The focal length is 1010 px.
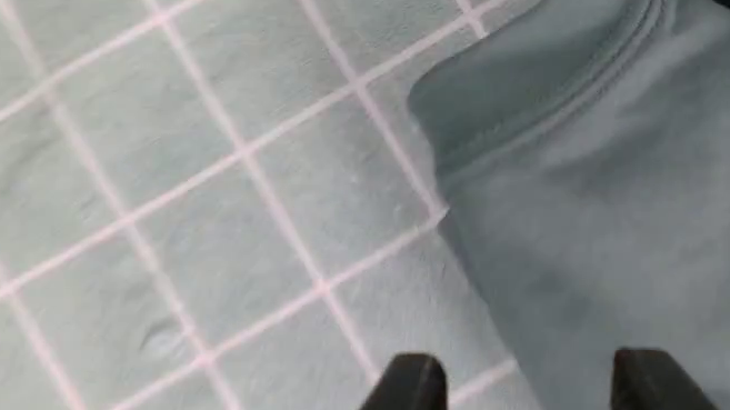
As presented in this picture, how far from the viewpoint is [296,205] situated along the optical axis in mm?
300

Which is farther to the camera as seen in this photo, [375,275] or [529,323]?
[375,275]

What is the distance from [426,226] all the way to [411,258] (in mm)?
10

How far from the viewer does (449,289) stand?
0.291 m

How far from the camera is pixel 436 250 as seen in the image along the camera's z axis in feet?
0.957

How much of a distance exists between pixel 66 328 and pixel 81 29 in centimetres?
8.8

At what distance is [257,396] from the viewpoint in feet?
0.980

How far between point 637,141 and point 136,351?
160 millimetres

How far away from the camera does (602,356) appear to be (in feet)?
0.795

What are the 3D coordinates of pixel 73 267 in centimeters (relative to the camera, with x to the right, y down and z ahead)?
(-8.4, 1.8, 30.9)

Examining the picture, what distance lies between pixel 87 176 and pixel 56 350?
0.168 feet

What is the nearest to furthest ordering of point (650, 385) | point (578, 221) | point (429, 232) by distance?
point (650, 385)
point (578, 221)
point (429, 232)

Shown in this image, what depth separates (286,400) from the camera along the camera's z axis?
297 millimetres

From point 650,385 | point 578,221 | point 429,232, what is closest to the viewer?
point 650,385

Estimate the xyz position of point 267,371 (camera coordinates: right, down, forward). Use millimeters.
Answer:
(-28, 48, 299)

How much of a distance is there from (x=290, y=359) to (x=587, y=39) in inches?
5.10

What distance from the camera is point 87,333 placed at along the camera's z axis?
0.307 meters

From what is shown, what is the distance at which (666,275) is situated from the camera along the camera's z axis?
0.766 feet

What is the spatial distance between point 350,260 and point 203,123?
0.060 metres

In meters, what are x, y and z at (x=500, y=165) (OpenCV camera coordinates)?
(0.032, -0.009, 0.237)

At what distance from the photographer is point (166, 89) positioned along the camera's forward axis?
0.308 meters

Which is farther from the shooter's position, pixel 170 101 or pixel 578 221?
pixel 170 101

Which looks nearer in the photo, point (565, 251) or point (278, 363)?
point (565, 251)
